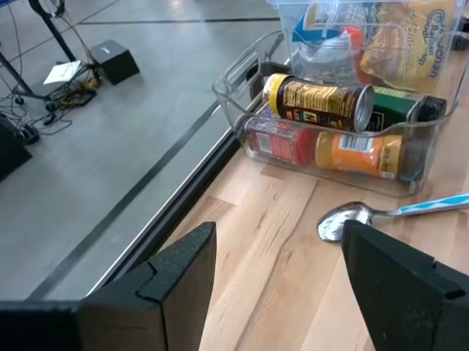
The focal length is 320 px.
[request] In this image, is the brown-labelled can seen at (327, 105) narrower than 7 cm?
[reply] yes
